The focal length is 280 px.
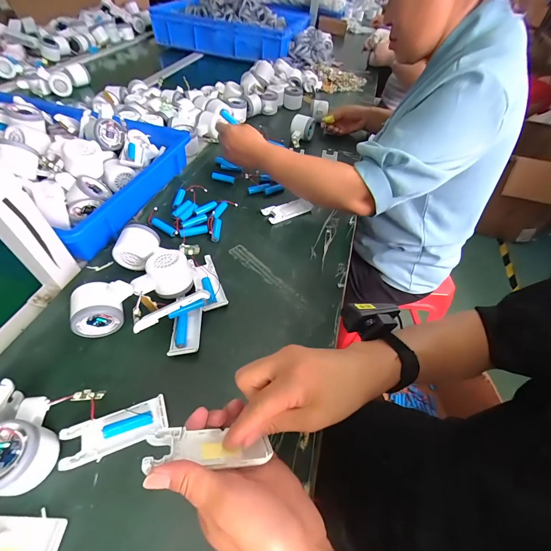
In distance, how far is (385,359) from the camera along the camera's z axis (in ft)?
0.946

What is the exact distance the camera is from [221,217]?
0.570 metres

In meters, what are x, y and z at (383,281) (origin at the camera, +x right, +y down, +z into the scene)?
(0.273, 0.016, 0.719)

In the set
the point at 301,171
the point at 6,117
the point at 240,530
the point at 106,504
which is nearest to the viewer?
the point at 240,530

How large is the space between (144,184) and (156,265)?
0.214 metres

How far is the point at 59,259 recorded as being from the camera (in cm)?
40.0

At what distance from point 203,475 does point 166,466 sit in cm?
2.8

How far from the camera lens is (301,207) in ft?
1.988

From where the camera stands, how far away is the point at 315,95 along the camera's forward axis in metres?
1.056

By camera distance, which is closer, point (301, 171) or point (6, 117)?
point (301, 171)

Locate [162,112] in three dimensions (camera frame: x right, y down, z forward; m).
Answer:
(-0.292, -0.419, 0.730)

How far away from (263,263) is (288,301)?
0.093m

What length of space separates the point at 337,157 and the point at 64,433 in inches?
30.65

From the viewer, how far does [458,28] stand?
0.472 metres

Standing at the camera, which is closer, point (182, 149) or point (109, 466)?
point (109, 466)

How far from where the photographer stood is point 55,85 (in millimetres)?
908

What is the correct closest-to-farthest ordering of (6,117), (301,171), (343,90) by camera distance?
1. (301,171)
2. (6,117)
3. (343,90)

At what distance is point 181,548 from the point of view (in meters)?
0.264

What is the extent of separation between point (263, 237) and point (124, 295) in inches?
9.97

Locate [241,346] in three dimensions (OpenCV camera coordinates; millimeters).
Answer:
(-47, 98, 389)

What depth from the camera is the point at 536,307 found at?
0.320 m

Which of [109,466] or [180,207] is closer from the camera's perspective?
[109,466]

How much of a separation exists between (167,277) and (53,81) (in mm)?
967
